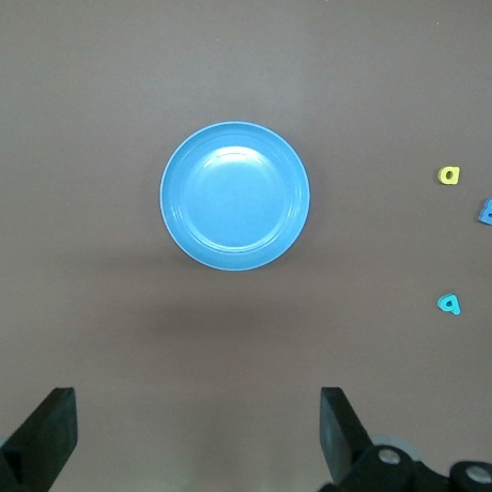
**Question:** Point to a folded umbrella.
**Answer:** Not in frame.

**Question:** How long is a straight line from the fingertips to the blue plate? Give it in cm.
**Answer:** 42.1

